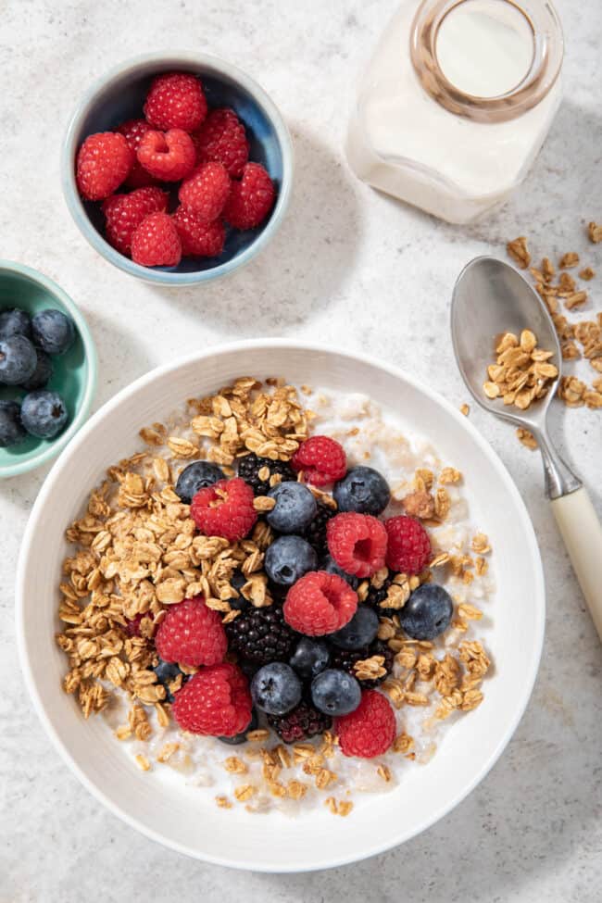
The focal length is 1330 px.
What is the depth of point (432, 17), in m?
0.404
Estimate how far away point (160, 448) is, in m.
0.447
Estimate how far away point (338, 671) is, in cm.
41.8
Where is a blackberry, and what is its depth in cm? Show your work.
Pixel: (261, 635)
Opposite edges: (226, 629), (294, 641)
Size in pixels = √((294 - 226)² + (641 - 629)²) = 69 px
True size ≈ 2.2 cm
Distance from the camera = focal length · true size / size in pixels = 1330 · 2.2 / 69 = 42.4 cm
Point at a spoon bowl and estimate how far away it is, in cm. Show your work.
Pixel: (492, 318)
Opposite edges: (481, 258), (521, 425)
Size in pixels = √((521 - 481)² + (425 - 258)²) = 172 px
True size ≈ 5.9 cm
Distance from the camera = focal length · true size / size in pixels = 1330 · 5.9 / 172 = 45.6 cm
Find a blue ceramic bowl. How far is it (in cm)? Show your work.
Pixel: (219, 94)
Opposite edges: (100, 79), (269, 240)
Size in pixels = √((269 - 100)² + (240 - 79)²) = 233 px
True size ≈ 7.6 cm
Distance from the camera = focal length · true size / size in pixels = 1330 · 7.6 / 233 = 43.4 cm
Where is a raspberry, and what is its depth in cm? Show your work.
Pixel: (214, 702)
Opposite edges: (175, 719), (248, 687)
Size in pixels = √((248 - 175)² + (719 - 687)²) = 80 px
True size ≈ 2.5 cm
Distance from the camera = focal length · true size / size in pixels = 1330 · 2.5 / 80 = 41.6 cm
